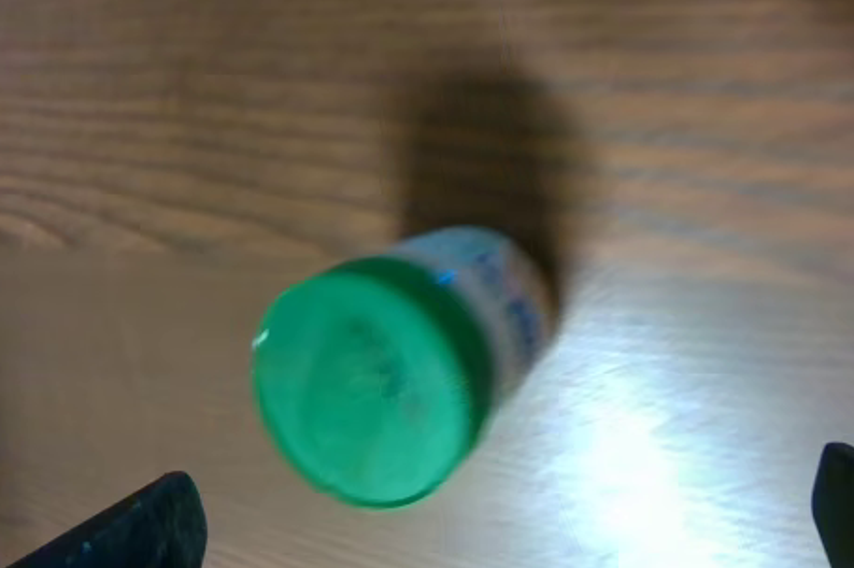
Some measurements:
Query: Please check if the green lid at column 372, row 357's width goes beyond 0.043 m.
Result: yes
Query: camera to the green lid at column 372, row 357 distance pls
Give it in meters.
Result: 0.156 m, roughly.
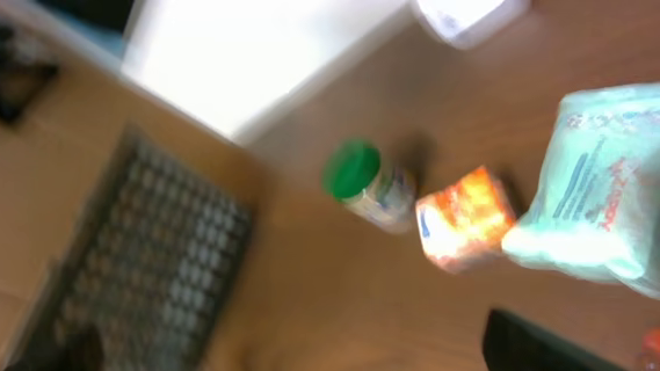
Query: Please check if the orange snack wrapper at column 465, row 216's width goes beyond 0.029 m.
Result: yes
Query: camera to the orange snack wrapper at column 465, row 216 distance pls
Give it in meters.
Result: 0.295 m, roughly.
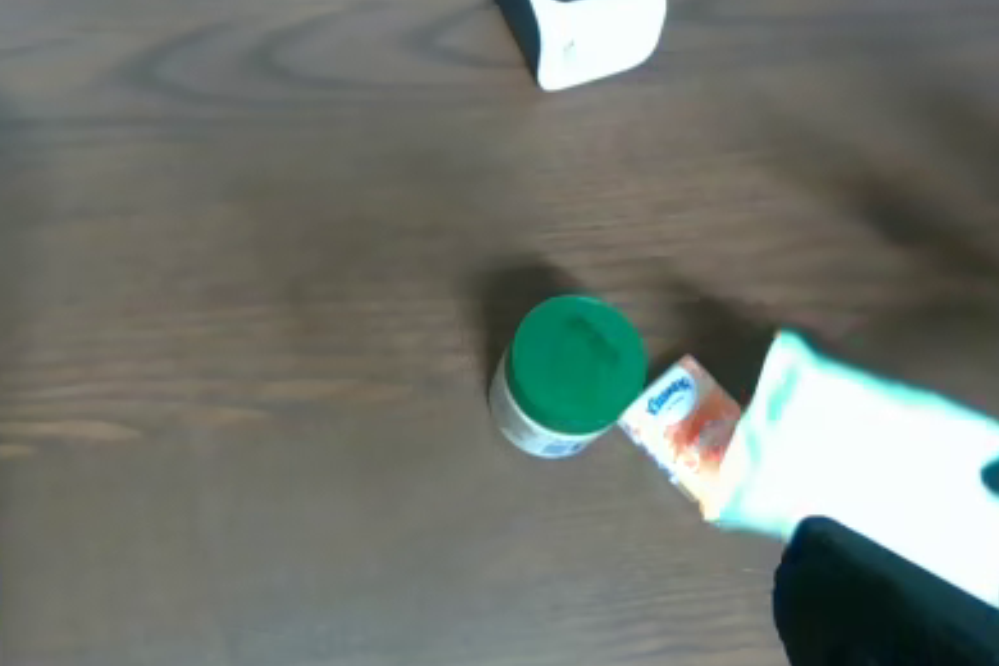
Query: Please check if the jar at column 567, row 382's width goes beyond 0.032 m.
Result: yes
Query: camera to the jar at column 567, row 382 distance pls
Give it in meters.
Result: 0.406 m, roughly.
